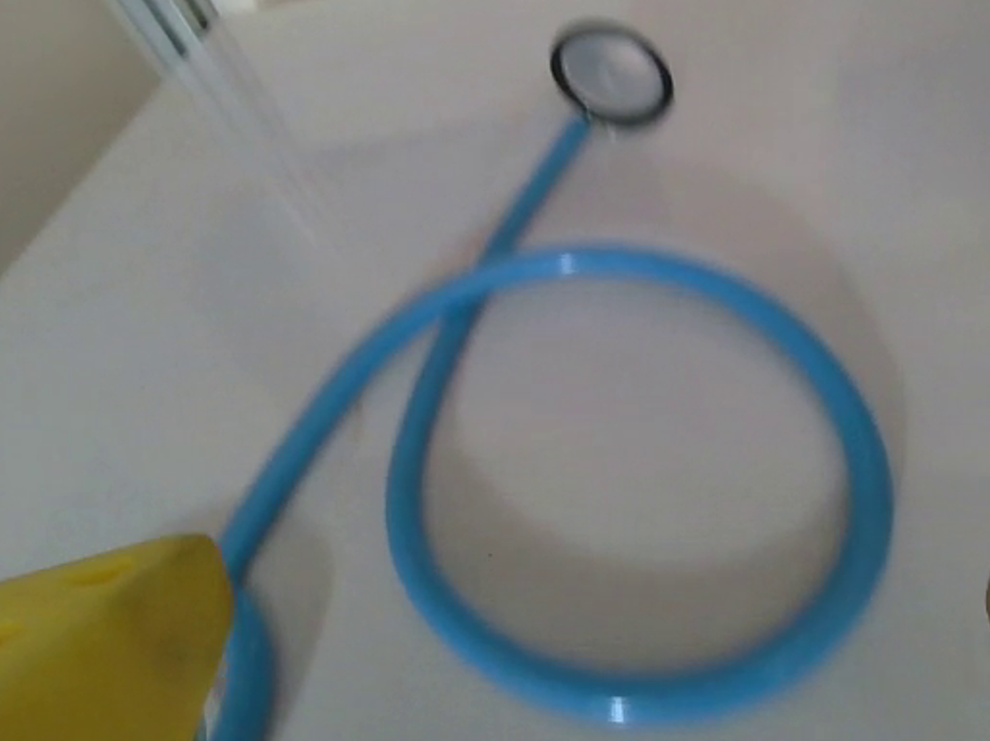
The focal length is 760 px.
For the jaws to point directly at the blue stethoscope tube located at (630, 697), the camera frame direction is down.
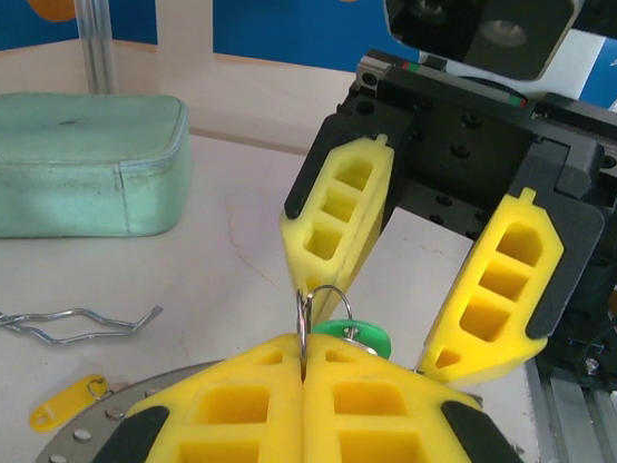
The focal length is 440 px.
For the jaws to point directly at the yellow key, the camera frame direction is down.
